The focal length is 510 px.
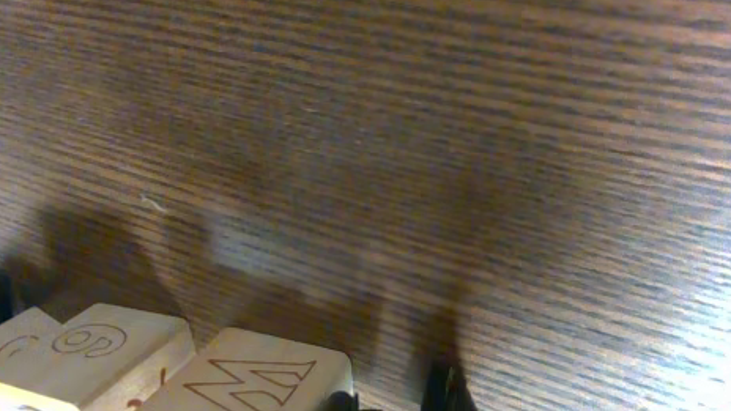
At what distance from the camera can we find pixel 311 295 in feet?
0.332

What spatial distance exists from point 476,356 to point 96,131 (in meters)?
0.090

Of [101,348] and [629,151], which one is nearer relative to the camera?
[629,151]

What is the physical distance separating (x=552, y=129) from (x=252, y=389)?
0.067 meters

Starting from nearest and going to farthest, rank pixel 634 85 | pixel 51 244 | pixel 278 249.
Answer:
pixel 634 85 → pixel 278 249 → pixel 51 244

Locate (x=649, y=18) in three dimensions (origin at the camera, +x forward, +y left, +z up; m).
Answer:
(0.066, -0.036, 0.024)

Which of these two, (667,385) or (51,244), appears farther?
(51,244)

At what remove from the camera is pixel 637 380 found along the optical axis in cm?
8.1

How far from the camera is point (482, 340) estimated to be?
0.090m

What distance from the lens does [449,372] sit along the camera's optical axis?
0.306 ft

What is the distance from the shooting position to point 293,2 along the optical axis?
0.272ft

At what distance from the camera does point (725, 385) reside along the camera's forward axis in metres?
0.076

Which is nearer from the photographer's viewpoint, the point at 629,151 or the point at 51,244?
the point at 629,151

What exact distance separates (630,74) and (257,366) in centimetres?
8.0

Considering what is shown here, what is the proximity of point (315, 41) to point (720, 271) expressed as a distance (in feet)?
0.228

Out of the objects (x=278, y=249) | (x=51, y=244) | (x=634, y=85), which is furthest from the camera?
(x=51, y=244)

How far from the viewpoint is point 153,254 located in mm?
114

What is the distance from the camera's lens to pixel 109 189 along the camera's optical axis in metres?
0.113

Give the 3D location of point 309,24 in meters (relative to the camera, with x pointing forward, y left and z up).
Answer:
(0.083, 0.009, 0.029)

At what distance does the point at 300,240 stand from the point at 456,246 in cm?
3.0

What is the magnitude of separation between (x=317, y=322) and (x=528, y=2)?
68 mm

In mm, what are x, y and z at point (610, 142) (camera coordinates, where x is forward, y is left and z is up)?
(72, -34, 9)

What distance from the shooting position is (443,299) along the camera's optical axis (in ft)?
0.295
